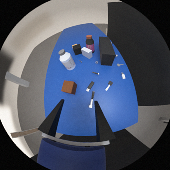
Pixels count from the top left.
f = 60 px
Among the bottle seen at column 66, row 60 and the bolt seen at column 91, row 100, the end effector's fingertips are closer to the bolt.
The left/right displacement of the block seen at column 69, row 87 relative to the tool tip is 55 millimeters to the left.
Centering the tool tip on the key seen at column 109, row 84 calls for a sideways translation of 127 millimeters to the right.
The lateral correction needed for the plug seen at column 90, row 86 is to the right.
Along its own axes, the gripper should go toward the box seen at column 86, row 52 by 17 millimeters to the right and 98 millimeters up.
